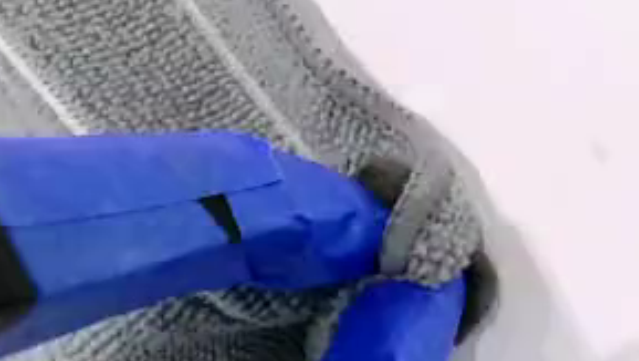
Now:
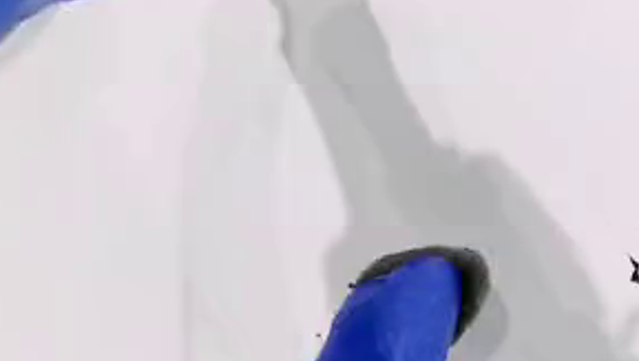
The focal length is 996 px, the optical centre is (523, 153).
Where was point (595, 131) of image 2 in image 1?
out of view
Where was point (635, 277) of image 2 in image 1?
out of view
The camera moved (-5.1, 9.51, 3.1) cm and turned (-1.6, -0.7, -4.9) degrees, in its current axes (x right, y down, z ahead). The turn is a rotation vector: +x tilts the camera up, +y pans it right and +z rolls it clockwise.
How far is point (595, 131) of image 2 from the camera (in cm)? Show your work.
In image 1: out of view, so can't triangulate
Depth by eye ~ 15.3 cm
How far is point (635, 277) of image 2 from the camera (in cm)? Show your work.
In image 1: out of view, so can't triangulate
Depth by eye ~ 15.4 cm
